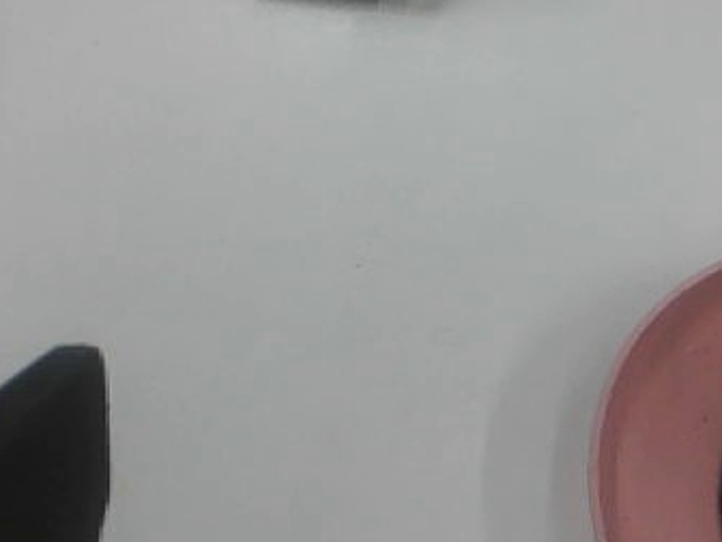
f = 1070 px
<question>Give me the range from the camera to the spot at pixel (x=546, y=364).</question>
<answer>Somewhere near 40.4 cm.</answer>
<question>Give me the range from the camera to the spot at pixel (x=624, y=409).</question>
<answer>Somewhere near 37.0 cm.</answer>
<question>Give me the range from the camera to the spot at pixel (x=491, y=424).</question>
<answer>Somewhere near 39.2 cm.</answer>
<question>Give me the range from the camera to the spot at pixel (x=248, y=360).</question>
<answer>Somewhere near 41.6 cm.</answer>
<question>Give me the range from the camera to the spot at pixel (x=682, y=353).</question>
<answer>Somewhere near 38.4 cm.</answer>
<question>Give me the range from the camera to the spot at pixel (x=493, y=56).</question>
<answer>Somewhere near 50.4 cm.</answer>
